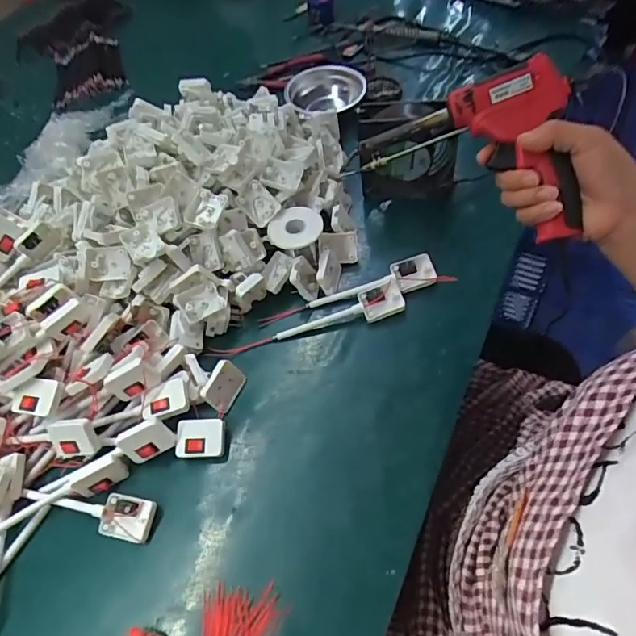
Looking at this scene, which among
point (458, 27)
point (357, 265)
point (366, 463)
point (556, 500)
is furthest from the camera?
point (458, 27)

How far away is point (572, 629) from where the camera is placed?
0.704 feet

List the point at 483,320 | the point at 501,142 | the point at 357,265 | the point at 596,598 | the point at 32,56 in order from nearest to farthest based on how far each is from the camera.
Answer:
the point at 596,598 < the point at 501,142 < the point at 483,320 < the point at 357,265 < the point at 32,56

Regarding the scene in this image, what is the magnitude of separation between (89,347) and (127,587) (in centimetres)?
23.9

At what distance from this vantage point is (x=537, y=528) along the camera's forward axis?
0.26 metres

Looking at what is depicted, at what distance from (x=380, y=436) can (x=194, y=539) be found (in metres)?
0.20

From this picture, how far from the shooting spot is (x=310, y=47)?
2.875ft

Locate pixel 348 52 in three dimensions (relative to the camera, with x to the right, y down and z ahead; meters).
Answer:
(0.053, -0.463, 0.861)

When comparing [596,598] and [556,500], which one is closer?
[596,598]

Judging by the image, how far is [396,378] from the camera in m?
0.52

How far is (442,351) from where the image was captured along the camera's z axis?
523mm

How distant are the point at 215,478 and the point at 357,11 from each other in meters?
0.99

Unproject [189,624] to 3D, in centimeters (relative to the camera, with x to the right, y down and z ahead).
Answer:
(-11.0, 26.2, 41.3)

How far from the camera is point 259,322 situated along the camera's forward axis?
57.8 centimetres

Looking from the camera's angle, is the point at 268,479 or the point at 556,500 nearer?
the point at 556,500

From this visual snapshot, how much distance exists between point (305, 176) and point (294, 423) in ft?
1.01

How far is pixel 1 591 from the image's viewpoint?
0.45 m

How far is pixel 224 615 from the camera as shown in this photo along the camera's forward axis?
410mm

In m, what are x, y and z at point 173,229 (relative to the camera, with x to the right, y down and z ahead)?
(-0.167, -0.102, 0.563)

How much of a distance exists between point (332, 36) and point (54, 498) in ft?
2.78

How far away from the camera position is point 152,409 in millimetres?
503

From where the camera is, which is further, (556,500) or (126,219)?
(126,219)

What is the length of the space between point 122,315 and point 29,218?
22.5cm
